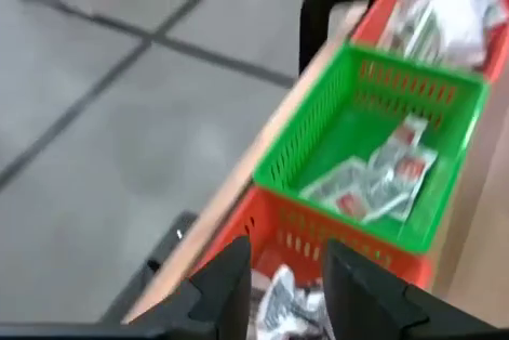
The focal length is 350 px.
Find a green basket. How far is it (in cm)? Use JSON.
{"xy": [374, 87], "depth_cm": 29.3}
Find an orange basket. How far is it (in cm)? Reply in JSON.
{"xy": [370, 30], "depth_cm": 30.2}
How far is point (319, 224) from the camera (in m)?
0.218
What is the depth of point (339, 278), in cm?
8.9
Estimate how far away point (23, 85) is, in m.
1.738
